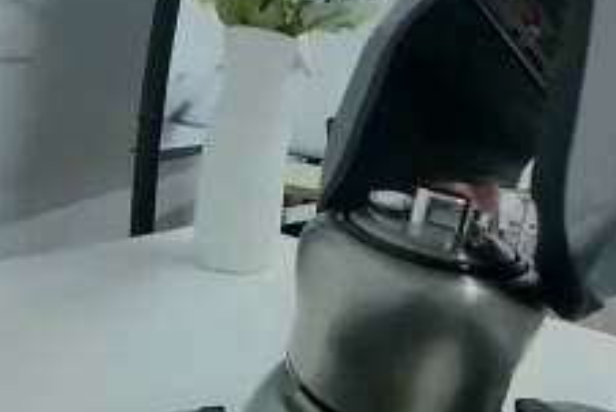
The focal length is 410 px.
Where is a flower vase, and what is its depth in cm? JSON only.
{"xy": [243, 162], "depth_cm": 39.6}
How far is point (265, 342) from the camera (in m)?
0.290
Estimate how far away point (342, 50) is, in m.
4.655
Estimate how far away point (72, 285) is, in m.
0.300
